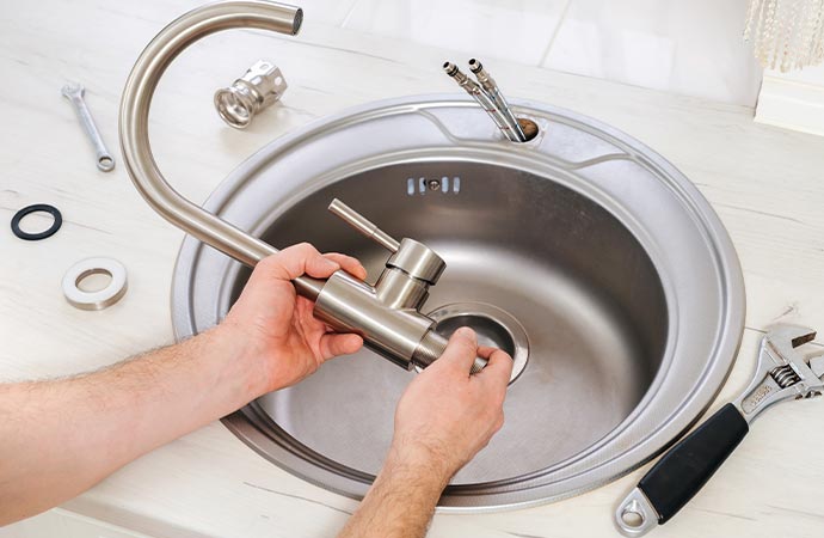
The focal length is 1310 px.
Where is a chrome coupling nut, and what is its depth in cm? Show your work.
Location: (250, 93)
Endpoints: (221, 117), (280, 69)
Size in pixels = √((280 − 221)² + (117 − 69)²) = 76 px
Physical size ≈ 7.2 cm
Distance = focal length × physical size / size in pixels = 1310 × 7.2 / 76 = 124.1 cm
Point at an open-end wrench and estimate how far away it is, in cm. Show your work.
Location: (88, 124)
Endpoints: (69, 84), (110, 170)
Size in pixels = √((110 − 69)² + (170 − 84)²) = 95 px
Physical size ≈ 9.2 cm
Distance = focal length × physical size / size in pixels = 1310 × 9.2 / 95 = 126.9 cm
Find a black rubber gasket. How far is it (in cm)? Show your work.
Location: (37, 209)
Endpoints: (12, 227), (62, 215)
Size in pixels = √((62 − 12)² + (227 − 215)²) = 51 px
Physical size ≈ 4.7 cm
Distance = focal length × physical size / size in pixels = 1310 × 4.7 / 51 = 120.7 cm
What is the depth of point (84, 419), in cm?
102.0
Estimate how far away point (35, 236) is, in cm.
117.2
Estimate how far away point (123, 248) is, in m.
1.16
